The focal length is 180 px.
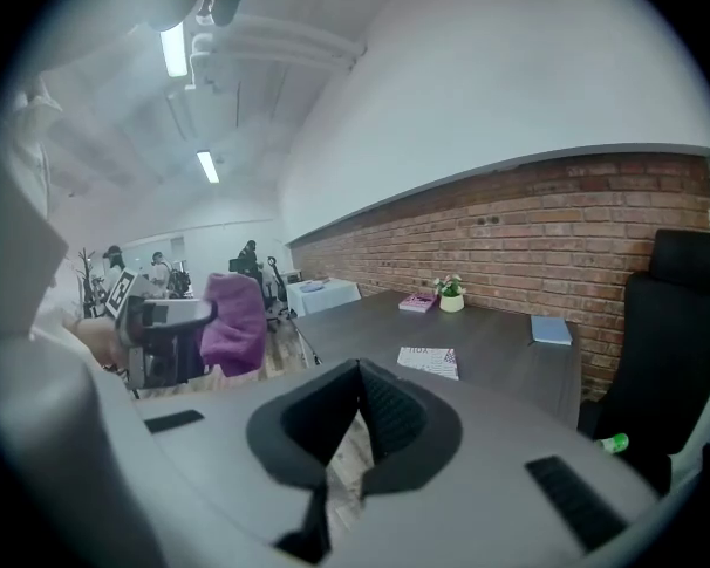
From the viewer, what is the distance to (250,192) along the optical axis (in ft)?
11.847

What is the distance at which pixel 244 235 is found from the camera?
3714mm

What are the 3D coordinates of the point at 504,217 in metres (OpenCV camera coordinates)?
(0.689, -0.301, 0.637)

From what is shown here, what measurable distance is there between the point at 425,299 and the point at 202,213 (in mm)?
4846

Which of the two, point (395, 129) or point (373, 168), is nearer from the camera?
point (395, 129)

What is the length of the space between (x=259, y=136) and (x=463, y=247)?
127.17 inches

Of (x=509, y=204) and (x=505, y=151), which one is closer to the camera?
(x=505, y=151)

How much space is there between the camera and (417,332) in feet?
2.345

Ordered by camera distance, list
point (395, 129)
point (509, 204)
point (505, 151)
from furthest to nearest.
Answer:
point (395, 129) → point (509, 204) → point (505, 151)

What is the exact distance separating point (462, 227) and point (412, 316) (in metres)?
0.544

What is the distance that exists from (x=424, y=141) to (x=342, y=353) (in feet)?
3.578

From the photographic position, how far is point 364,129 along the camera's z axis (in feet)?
3.474

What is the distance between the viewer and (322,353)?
2.150 feet

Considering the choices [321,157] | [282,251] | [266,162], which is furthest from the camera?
[282,251]

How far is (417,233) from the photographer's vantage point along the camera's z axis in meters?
1.090

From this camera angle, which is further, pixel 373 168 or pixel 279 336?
pixel 279 336

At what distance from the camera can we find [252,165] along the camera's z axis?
2.939 metres

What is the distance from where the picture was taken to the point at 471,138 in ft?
1.776

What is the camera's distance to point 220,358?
0.148 m

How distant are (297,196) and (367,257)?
1.920 m

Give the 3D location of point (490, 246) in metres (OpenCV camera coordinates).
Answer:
(0.665, -0.178, 0.731)

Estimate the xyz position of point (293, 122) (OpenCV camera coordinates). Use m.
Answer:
(-0.905, -2.326, 1.920)

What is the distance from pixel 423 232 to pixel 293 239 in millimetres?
2745
